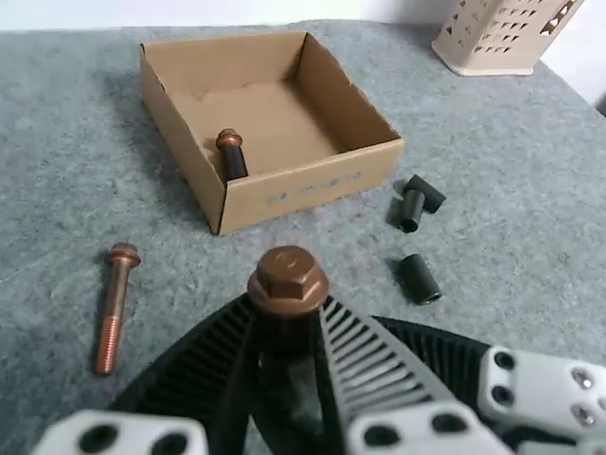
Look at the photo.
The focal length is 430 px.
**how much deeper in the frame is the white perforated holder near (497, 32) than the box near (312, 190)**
around 17.0 cm

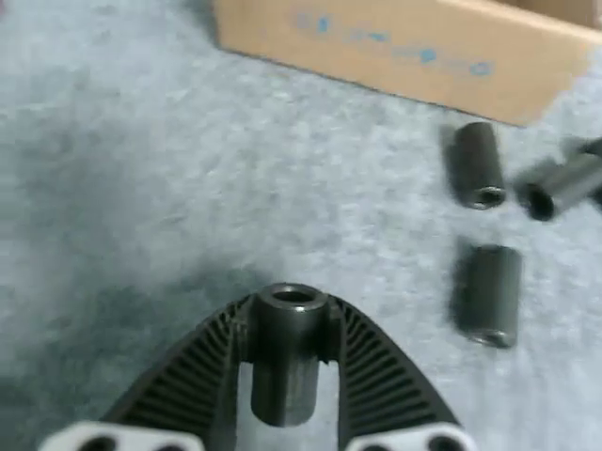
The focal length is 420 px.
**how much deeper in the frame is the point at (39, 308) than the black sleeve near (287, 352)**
around 3.4 cm

